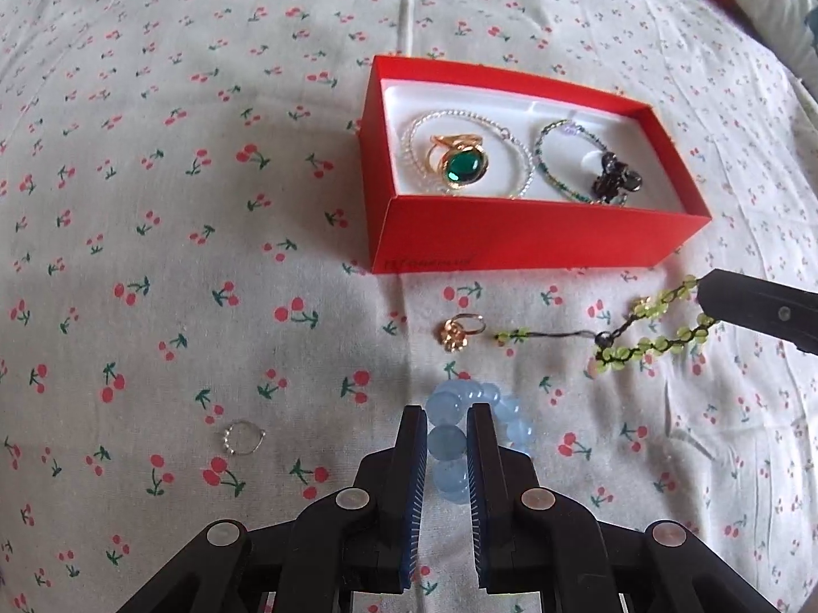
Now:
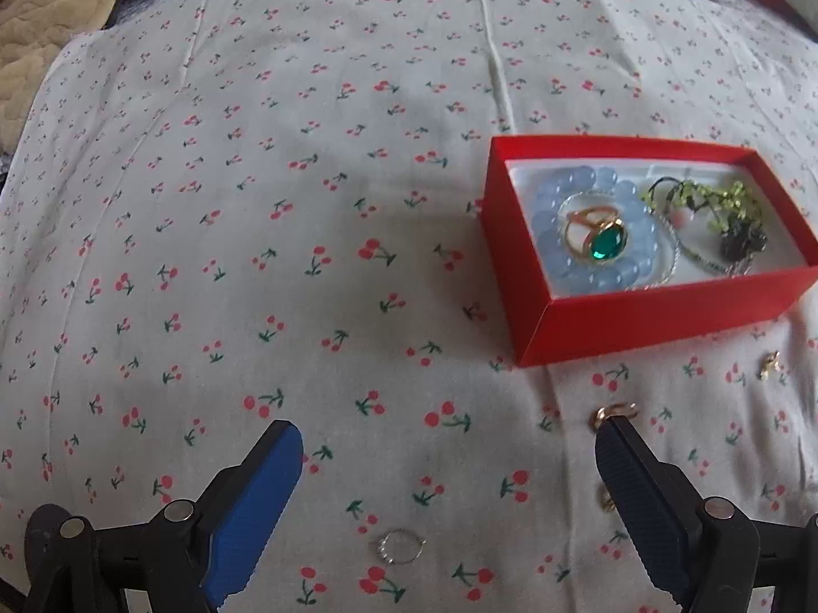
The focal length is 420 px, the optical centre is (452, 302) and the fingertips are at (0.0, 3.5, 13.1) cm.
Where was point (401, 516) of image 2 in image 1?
[245, 408]
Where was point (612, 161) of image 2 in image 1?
[493, 93]
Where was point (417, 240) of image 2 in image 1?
[293, 148]
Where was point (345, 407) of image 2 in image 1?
[203, 297]
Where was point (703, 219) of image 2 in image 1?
[579, 159]
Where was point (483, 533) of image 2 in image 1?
[321, 431]
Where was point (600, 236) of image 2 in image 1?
[457, 157]
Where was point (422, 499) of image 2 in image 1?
[265, 392]
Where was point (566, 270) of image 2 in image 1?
[420, 185]
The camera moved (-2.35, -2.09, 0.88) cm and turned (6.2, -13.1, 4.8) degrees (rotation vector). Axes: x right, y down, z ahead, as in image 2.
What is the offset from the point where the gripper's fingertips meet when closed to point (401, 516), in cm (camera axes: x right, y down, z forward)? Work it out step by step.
In image 1: (245, 408)
Lens distortion: too large to triangulate
Estimated depth ≈ 15.2 cm
Right of the camera ≈ -2.0 cm
Down from the camera ≈ 8.6 cm
Offset = (right, down, depth) - fingertips = (-2.0, 8.6, 15.2) - (0.0, 3.5, 13.1) = (-2.0, 5.1, 2.1) cm
Is that point where the fingertips would close? no
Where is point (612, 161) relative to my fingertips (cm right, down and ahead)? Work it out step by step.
In image 1: (493, 93)
Lens distortion: too large to triangulate
Estimated depth ≈ 20.2 cm
Right of the camera ≈ 8.5 cm
Down from the camera ≈ -7.5 cm
Offset = (right, down, depth) - fingertips = (8.5, -7.5, 20.2) - (0.0, 3.5, 13.1) = (8.5, -11.0, 7.1) cm
Is that point where the fingertips would close? no
